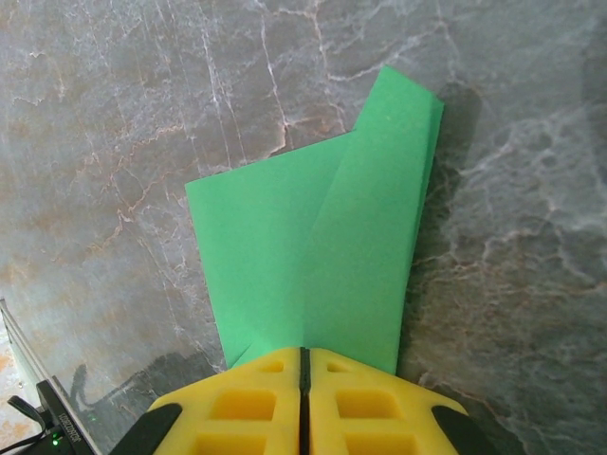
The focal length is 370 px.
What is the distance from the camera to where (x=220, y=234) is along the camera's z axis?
105mm

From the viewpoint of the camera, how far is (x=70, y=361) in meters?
0.304

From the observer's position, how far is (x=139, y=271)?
15.5 cm

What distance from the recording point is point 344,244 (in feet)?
0.245

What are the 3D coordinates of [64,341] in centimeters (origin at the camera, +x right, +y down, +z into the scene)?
(-19.9, 9.7, 30.2)

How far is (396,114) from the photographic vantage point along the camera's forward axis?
0.062 m

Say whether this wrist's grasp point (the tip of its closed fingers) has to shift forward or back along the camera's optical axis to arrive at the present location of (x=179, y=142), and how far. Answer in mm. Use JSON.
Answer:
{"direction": "forward", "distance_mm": 17}

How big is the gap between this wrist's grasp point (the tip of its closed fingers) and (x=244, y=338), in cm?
2.5

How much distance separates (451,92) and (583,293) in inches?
1.35

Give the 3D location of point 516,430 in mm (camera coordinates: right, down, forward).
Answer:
(35, 35, 62)

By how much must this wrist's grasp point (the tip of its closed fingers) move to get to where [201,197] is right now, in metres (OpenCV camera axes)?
(-0.031, -0.043, 0.015)

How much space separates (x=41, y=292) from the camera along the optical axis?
12.46 inches

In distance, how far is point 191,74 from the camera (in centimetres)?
9.9

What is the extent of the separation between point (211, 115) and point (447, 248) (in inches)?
2.69

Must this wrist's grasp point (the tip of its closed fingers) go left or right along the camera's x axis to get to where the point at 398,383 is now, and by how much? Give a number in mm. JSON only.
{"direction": "right", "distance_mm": 17}

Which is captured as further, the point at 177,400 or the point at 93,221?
the point at 93,221

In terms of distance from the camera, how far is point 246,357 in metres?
0.111

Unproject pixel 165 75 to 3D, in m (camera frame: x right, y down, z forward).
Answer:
(-0.041, -0.043, 0.107)

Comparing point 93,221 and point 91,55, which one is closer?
point 91,55

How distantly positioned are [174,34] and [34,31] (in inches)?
4.82

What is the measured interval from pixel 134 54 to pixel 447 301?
0.116 meters

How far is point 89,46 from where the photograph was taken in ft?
0.447

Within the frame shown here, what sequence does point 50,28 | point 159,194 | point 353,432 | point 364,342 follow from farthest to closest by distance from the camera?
point 50,28
point 159,194
point 364,342
point 353,432

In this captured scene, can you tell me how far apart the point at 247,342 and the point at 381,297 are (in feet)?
0.172

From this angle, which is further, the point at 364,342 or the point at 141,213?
the point at 141,213

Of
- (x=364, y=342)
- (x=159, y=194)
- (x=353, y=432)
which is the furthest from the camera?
(x=159, y=194)

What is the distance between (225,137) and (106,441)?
30.3 centimetres
